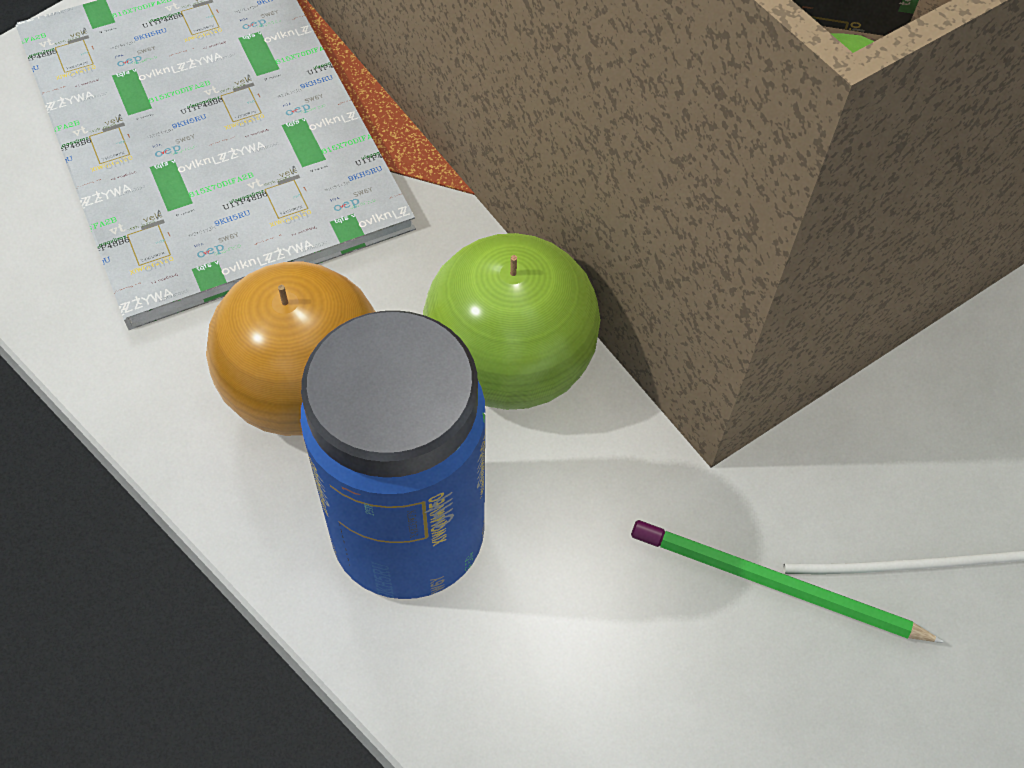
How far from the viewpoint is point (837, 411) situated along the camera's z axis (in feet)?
1.688

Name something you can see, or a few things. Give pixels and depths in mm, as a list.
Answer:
- pencil (780, 582): 465 mm
- jar (397, 451): 365 mm

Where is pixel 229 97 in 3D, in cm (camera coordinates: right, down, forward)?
(-14.0, -14.2, 58.9)

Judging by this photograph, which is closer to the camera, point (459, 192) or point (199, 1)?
point (459, 192)

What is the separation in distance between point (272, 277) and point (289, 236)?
8.4 centimetres

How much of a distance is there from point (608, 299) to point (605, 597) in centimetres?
12.5

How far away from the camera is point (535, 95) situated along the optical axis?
46.6 centimetres

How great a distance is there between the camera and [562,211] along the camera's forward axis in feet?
1.632

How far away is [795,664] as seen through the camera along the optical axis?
1.495ft

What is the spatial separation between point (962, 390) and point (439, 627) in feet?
0.826

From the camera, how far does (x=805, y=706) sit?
0.447 m

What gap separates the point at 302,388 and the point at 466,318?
0.101 m

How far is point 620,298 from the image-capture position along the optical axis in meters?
0.492

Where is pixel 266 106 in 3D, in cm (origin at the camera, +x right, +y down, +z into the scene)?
(-12.1, -13.7, 58.6)

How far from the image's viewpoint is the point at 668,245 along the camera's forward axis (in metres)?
0.435

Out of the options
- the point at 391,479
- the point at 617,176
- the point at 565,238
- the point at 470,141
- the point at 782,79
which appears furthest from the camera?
the point at 470,141

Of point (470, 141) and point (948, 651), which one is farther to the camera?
point (470, 141)

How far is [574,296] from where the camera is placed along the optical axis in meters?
0.469
